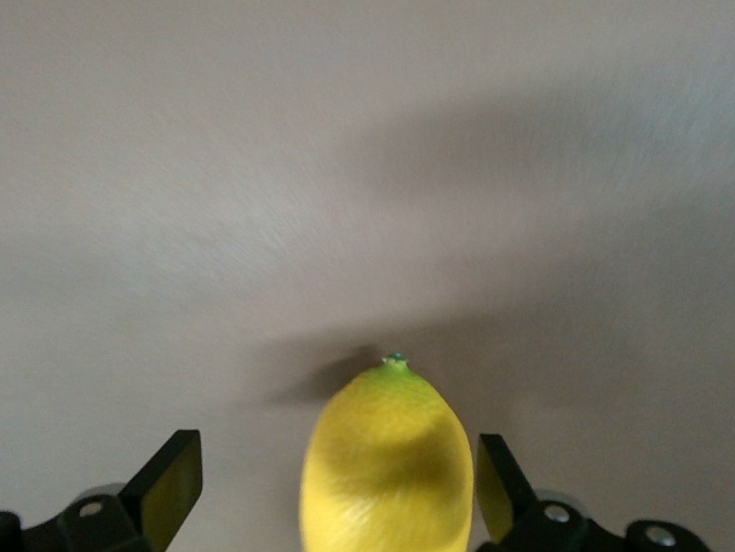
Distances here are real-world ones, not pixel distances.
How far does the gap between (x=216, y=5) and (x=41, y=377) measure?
0.18 meters

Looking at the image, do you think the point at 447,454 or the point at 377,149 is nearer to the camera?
the point at 447,454

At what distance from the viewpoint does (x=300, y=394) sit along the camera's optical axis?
0.21 meters

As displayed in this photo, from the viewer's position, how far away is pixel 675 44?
171 mm

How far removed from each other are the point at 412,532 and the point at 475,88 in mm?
157

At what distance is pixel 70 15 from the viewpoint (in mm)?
191

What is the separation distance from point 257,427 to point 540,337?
0.13 metres

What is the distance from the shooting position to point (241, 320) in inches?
8.07

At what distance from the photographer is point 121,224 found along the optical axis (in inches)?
8.02

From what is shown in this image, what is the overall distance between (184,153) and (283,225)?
51 mm

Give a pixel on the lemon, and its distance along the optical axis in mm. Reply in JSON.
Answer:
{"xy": [388, 470], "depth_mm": 146}

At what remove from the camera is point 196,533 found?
0.23 m

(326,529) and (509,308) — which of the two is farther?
(509,308)

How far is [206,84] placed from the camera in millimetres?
191

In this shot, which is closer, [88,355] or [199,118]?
[199,118]

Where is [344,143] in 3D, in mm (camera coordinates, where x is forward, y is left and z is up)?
(189, 9, 53)

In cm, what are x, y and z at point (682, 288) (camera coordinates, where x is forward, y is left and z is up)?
(18.5, -12.5, -0.5)

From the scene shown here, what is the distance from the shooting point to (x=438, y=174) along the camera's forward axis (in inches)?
7.37
